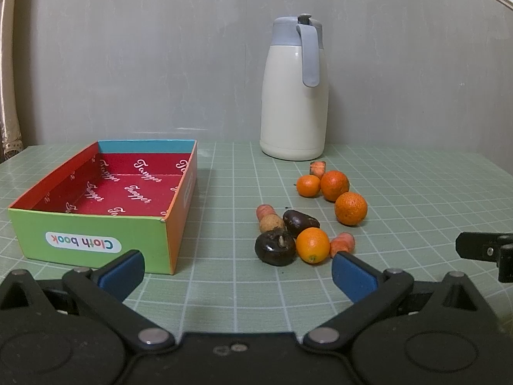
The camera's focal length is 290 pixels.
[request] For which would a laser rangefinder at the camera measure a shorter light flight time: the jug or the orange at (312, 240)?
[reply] the orange
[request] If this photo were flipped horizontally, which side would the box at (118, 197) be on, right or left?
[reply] right
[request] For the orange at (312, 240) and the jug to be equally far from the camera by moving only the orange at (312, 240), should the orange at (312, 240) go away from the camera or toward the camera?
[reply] away from the camera
